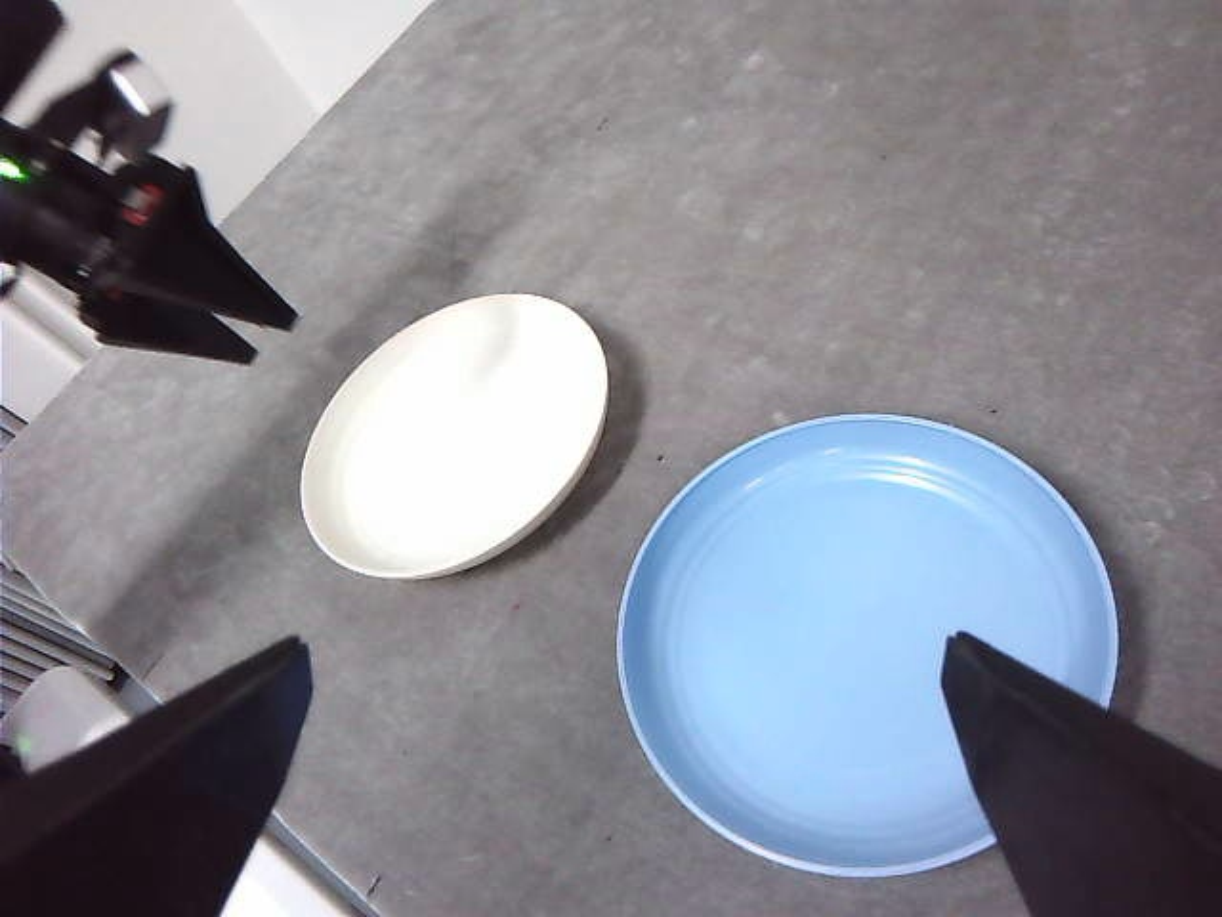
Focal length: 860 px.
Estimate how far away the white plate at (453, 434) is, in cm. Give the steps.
Physical size ≈ 19.6 cm
Opposite edges: (334, 561), (580, 315)
Size in pixels = √((580 - 334)² + (561 - 315)²) = 348 px
Depth = focal length × physical size / size in pixels = 860 × 19.6 / 348 = 48.4 cm
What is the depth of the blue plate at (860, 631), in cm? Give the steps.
Physical size ≈ 19.6 cm
Opposite edges: (707, 824), (1011, 455)
Size in pixels = √((1011 - 707)² + (824 - 455)²) = 478 px
Depth = focal length × physical size / size in pixels = 860 × 19.6 / 478 = 35.3 cm
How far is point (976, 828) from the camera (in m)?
0.305
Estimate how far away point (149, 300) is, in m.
0.411
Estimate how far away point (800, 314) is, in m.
0.485
